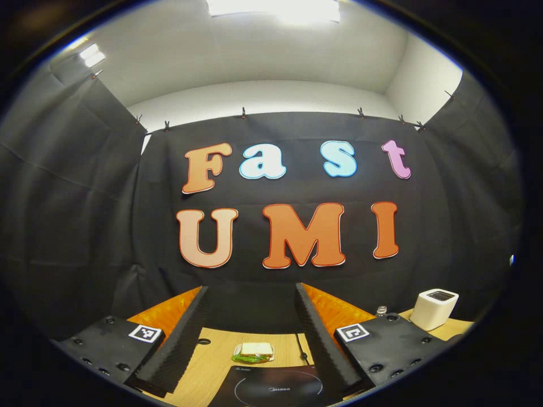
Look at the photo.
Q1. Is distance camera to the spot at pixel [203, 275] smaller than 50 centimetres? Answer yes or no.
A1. No.

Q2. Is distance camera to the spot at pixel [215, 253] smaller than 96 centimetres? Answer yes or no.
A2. Yes.

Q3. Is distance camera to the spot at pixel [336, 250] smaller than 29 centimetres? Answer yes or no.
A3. No.

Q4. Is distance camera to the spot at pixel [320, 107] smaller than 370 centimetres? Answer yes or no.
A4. Yes.

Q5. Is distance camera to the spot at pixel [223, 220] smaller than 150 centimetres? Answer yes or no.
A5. Yes.

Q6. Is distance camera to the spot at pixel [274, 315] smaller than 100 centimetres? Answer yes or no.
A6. Yes.

